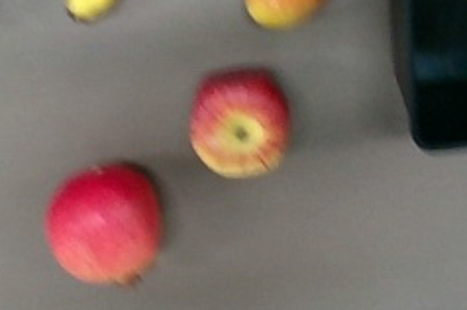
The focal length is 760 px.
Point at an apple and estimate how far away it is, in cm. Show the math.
Pixel: (238, 118)
Endpoints: (240, 69), (240, 177)
Apparent span = 177 - 69 = 108 px
Physical span ≈ 6.9 cm
Distance from the camera = focal length * physical span / apparent span = 760 * 6.9 / 108 = 48.6 cm
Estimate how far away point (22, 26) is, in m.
0.52
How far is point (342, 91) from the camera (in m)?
0.53
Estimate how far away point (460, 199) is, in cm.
55.3
